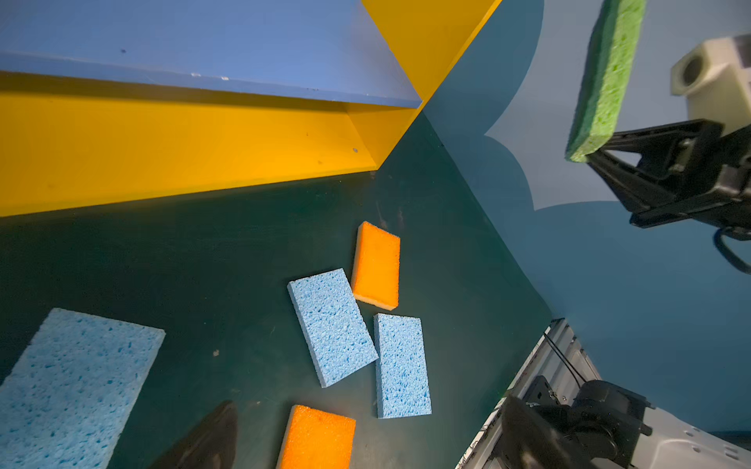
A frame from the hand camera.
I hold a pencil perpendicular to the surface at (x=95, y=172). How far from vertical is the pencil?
2°
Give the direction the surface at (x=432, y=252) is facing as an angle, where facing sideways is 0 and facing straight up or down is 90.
90°
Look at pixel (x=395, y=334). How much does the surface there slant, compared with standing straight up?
89°
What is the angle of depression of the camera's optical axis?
46°
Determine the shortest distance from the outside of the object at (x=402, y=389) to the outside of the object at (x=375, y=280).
0.4 inches
